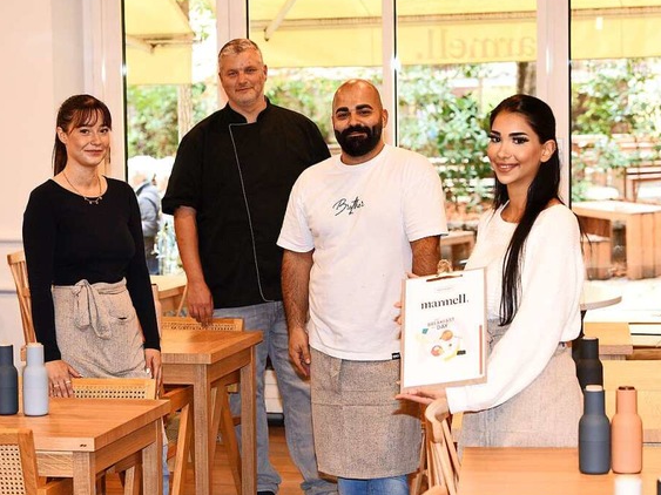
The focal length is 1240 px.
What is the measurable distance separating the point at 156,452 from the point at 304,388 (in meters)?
1.40

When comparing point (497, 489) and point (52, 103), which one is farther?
point (52, 103)

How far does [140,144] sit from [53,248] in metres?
3.17

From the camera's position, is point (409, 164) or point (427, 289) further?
point (409, 164)

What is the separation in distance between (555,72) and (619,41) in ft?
1.18

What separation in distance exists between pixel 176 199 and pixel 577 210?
2473 millimetres

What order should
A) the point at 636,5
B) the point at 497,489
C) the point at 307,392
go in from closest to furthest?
the point at 497,489, the point at 307,392, the point at 636,5

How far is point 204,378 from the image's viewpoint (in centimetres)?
457

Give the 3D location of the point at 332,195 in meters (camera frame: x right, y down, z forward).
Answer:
(0.01, -0.17, 4.12)

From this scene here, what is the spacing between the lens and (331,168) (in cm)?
417

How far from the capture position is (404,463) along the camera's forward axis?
4.06 metres

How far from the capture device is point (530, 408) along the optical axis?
288 cm

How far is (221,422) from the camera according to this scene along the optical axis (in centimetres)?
516

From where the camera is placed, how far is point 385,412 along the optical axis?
4029mm

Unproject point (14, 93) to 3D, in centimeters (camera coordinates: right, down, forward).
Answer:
(-169, -82, 661)

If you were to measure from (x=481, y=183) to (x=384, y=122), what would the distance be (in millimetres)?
2580

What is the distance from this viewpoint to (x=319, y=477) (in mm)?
4894

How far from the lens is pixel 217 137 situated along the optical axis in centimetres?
511

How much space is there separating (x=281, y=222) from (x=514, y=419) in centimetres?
233

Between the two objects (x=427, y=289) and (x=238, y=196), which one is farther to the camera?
(x=238, y=196)

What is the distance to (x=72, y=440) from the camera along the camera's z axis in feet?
10.4

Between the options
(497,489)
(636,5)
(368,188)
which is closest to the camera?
(497,489)

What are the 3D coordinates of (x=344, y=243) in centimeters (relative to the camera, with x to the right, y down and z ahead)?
(5, -1, 407)
